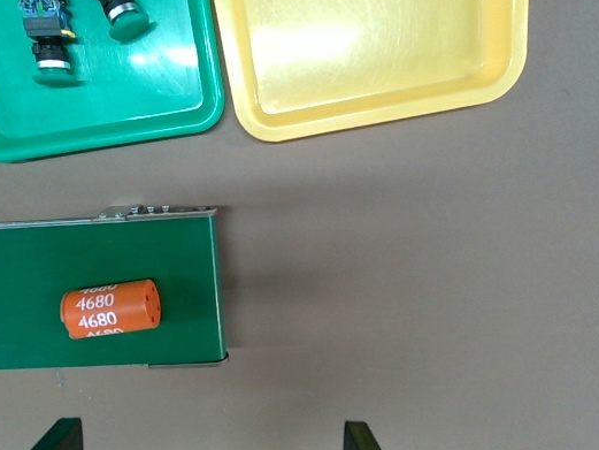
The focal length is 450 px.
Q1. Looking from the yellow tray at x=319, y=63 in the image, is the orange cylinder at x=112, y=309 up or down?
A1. Down

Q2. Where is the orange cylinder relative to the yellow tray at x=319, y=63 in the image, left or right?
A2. Left

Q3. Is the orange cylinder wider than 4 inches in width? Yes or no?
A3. No

